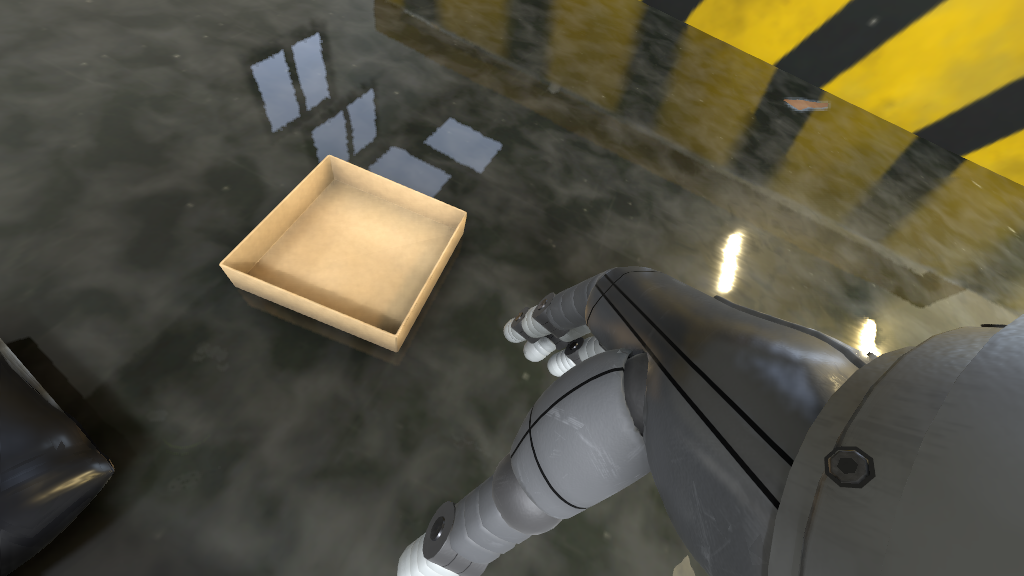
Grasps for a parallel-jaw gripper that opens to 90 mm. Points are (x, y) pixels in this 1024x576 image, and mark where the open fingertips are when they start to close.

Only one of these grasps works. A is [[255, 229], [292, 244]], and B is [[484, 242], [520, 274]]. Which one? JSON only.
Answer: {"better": "A", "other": "misses"}

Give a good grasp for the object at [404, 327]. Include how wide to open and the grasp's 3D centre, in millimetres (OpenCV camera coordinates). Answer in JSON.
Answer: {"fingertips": [[424, 264], [455, 279]], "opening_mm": 30, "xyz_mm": [-63, -14, 332]}

